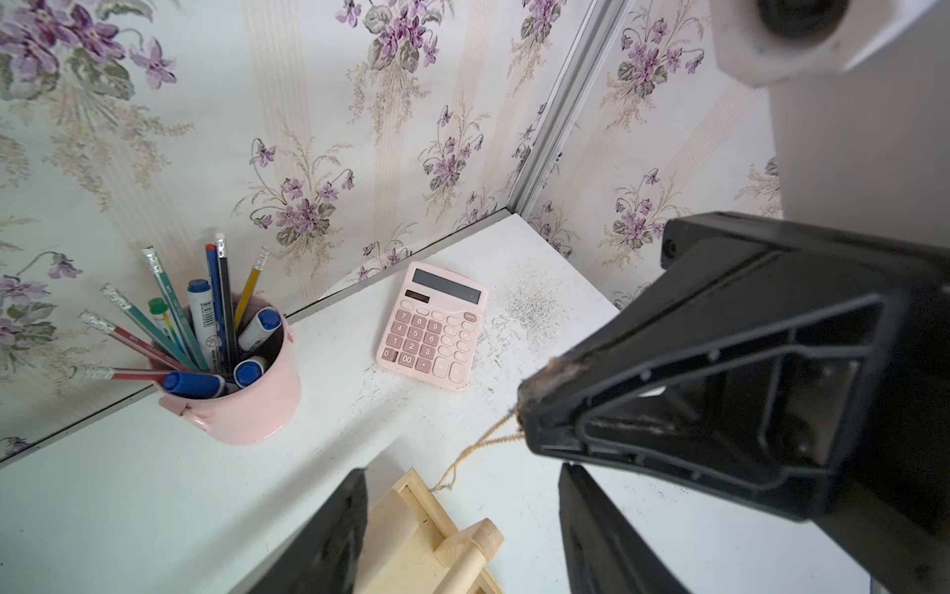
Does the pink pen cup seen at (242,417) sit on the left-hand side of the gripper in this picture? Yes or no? Yes.
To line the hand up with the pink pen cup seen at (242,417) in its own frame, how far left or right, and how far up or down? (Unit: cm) The alignment correction needed for the pink pen cup seen at (242,417) in the tool frame is 19.1 cm left and 12.6 cm down.
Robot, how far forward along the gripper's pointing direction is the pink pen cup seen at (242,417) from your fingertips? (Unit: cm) Still 14.4 cm.
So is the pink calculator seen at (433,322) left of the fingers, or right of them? Left, that's it.
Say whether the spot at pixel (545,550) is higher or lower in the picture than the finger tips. In the picture, the spot at pixel (545,550) appears lower than the finger tips.
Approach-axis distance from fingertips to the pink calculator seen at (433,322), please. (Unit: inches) 12.5 in forward.
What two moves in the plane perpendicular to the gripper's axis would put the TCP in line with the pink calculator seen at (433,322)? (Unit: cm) The gripper should go 4.7 cm left and 14.5 cm down.
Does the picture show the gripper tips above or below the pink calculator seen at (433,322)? The gripper tips appear below the pink calculator seen at (433,322) in the picture.
